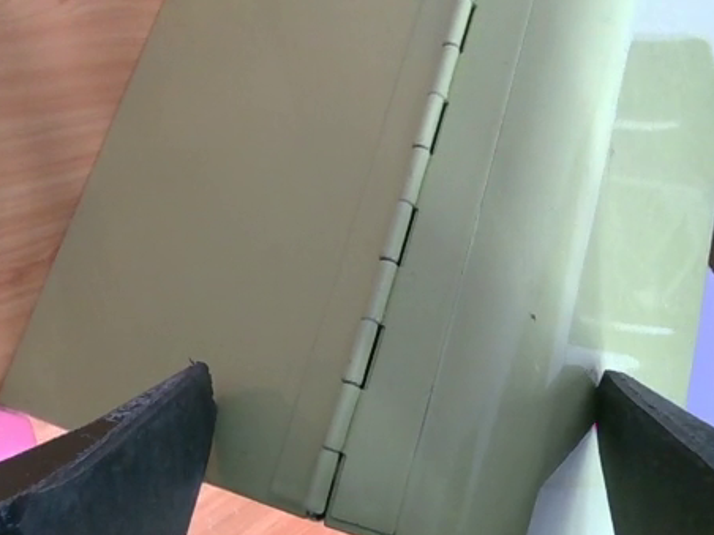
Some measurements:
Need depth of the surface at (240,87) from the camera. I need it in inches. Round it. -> approx. 8 inches
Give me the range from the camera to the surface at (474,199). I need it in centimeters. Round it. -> approx. 14 centimeters
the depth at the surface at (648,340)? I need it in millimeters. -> approx. 152 millimeters
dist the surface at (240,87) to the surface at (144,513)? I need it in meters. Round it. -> approx. 0.13 meters
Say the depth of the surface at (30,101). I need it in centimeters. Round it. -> approx. 25 centimeters
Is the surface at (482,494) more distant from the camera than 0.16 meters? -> no
